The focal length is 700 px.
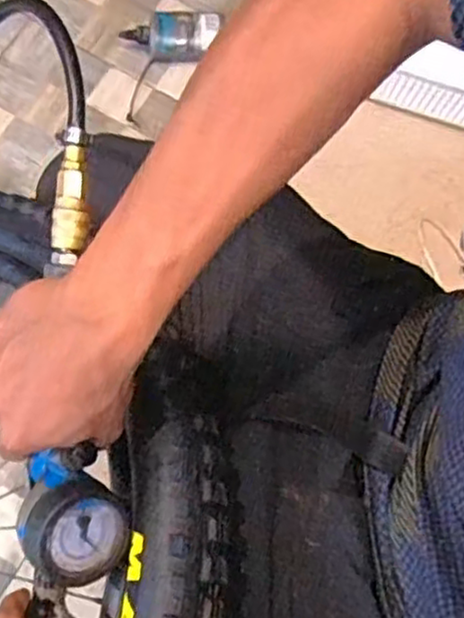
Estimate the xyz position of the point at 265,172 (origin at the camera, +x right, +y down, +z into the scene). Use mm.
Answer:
(15, -66, 350)

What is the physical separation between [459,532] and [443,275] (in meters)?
0.580

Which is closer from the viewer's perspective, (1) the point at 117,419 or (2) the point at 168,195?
(2) the point at 168,195

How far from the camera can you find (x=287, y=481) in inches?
18.98

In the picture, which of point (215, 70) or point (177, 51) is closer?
point (215, 70)

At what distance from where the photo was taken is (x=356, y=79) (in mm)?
330

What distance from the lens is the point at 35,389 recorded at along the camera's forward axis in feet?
1.268

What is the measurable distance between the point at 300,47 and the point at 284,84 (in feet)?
0.054

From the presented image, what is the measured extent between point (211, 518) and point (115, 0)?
807mm

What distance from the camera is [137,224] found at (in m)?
0.362

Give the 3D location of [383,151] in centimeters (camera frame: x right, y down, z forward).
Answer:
(19.0, -20.0, 94.3)

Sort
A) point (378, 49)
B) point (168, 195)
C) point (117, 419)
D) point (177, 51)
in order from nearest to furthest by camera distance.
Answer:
point (378, 49) → point (168, 195) → point (117, 419) → point (177, 51)

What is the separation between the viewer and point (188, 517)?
417 mm

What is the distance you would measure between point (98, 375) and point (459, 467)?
0.680 feet

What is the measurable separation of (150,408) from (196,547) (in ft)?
0.301

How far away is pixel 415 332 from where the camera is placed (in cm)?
52.7

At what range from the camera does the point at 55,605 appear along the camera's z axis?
431 mm

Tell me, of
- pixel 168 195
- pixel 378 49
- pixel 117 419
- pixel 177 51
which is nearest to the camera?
pixel 378 49

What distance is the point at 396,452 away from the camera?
0.474 m

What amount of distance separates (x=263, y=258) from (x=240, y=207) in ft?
0.630

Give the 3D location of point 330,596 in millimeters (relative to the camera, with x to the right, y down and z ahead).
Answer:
(63, 187, 452)

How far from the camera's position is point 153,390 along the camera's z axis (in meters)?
0.456
